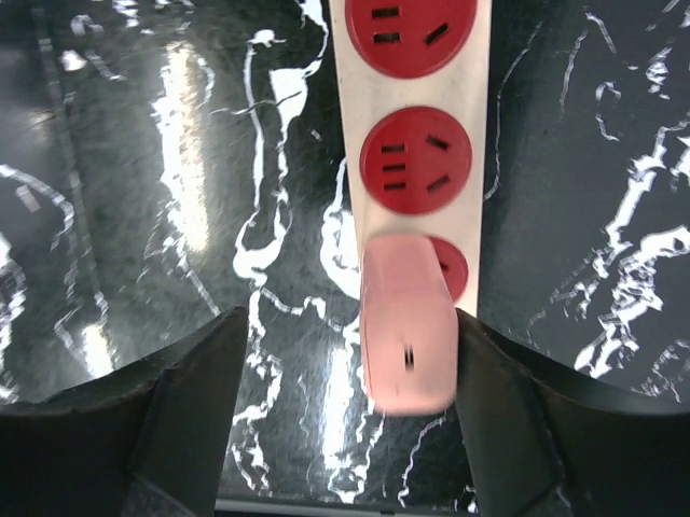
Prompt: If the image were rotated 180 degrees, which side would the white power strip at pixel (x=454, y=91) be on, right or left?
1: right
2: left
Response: 2

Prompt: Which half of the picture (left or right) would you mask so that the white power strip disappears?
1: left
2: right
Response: 2

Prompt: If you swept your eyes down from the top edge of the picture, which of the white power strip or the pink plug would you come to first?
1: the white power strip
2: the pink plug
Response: 1

